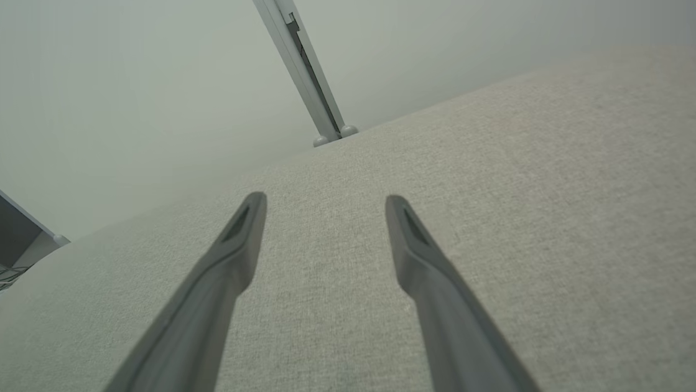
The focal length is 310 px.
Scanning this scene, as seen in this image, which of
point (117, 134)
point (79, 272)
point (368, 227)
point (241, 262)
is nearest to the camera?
point (241, 262)

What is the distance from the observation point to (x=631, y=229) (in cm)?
17.7

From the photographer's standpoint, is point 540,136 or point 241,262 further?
point 540,136

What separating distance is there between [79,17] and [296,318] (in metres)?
0.739

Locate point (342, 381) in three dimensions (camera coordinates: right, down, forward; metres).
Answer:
(-0.003, 0.103, 0.170)

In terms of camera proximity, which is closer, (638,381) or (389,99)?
(638,381)

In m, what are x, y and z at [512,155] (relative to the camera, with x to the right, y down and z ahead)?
(0.135, -0.034, 0.256)

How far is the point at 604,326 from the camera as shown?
0.149 meters

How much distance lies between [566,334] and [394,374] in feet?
0.286

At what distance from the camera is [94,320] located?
0.290 m

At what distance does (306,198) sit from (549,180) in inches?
8.24

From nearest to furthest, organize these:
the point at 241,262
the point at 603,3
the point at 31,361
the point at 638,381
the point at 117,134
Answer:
the point at 241,262 < the point at 638,381 < the point at 31,361 < the point at 603,3 < the point at 117,134

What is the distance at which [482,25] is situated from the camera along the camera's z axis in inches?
22.41

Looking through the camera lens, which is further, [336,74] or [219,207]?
[336,74]

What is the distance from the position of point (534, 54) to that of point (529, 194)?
0.526m

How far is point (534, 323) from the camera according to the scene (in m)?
0.160

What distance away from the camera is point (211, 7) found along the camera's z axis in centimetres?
53.8

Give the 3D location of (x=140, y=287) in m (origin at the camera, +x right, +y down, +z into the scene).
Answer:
(-0.214, 0.095, 0.301)

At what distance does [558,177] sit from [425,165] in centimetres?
10.2

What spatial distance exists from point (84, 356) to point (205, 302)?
308 mm

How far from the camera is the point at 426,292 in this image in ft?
0.254

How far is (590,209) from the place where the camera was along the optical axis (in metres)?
0.195

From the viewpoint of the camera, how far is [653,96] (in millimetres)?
253
